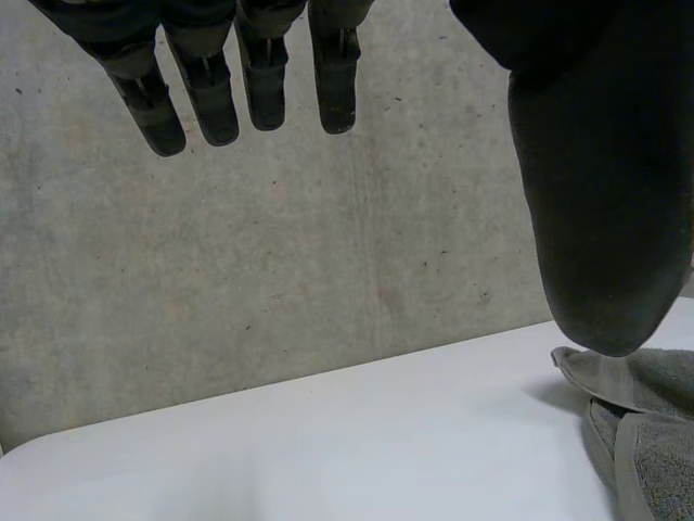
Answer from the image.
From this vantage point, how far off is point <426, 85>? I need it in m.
0.687 meters
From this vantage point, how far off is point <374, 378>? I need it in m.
0.671 meters
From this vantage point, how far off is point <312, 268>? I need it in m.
0.684 meters
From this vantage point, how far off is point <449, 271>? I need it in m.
0.750 meters
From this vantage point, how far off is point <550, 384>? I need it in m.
0.597 meters
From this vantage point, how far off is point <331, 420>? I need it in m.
0.567 meters
